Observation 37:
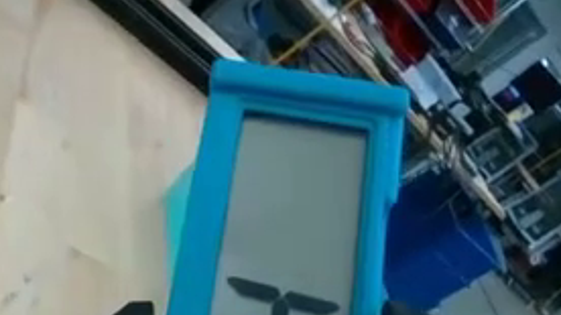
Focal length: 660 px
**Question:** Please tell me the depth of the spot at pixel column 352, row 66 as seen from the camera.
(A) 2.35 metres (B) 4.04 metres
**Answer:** A

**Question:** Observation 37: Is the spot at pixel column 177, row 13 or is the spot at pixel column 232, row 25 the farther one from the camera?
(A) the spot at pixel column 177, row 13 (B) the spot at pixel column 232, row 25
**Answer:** B

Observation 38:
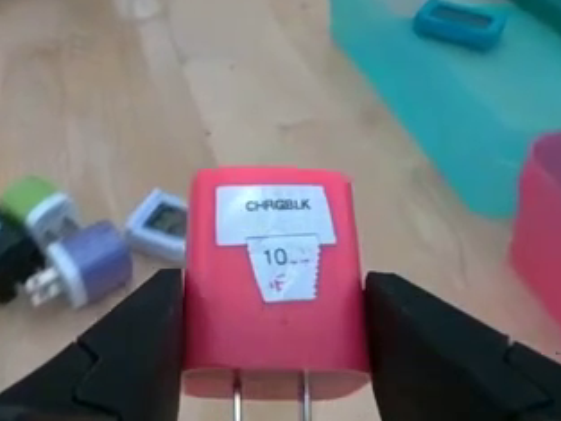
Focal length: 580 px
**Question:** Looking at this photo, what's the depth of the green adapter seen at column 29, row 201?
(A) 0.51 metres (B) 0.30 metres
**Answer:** B

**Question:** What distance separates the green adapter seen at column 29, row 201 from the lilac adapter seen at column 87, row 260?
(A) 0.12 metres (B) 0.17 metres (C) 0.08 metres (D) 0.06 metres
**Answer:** D

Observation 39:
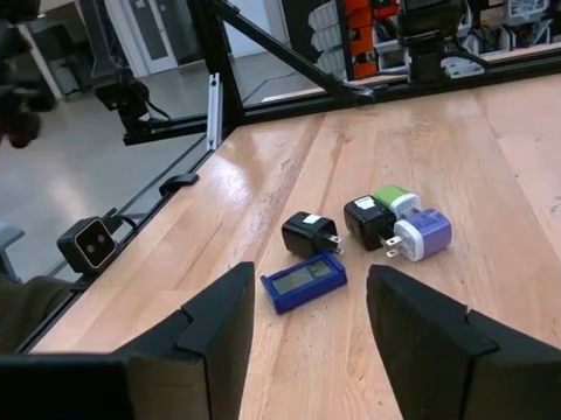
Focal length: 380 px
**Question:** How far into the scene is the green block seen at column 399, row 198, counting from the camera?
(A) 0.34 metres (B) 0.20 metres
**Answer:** A

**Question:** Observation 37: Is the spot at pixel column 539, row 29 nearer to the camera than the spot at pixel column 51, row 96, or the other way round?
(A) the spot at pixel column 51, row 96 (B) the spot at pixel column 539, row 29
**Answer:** A

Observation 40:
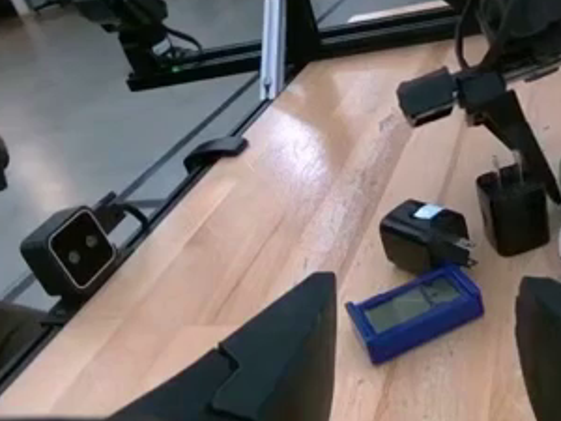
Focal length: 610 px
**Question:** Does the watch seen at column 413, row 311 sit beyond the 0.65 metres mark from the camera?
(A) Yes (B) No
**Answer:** B

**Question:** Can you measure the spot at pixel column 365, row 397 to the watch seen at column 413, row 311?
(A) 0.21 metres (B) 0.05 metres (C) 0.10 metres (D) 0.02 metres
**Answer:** B

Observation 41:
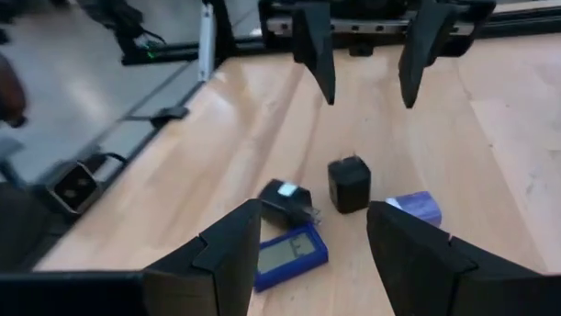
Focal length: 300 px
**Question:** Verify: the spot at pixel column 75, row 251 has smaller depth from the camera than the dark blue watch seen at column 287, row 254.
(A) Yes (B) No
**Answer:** B

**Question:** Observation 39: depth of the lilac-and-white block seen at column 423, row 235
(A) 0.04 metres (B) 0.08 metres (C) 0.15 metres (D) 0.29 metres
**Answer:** D

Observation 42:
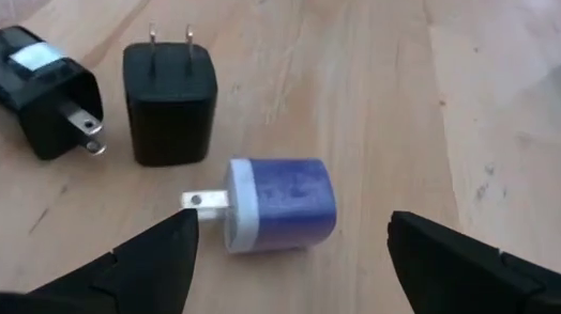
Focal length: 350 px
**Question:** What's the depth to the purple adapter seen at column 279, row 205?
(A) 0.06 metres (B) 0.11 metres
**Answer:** B

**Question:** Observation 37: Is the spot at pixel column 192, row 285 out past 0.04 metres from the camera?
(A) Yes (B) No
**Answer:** A

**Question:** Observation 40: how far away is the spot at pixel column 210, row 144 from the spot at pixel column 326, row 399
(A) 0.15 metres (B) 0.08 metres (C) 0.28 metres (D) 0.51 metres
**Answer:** D

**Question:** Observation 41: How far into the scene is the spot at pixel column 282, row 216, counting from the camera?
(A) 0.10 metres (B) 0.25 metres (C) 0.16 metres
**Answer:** B

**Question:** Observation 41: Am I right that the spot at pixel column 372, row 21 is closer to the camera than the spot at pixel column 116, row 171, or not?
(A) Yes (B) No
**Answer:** A

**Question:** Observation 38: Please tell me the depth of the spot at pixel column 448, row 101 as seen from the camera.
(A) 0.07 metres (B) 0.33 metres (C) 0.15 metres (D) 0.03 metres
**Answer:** B

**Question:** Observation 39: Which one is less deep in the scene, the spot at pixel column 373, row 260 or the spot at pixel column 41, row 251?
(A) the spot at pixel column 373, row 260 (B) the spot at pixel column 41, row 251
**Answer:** A

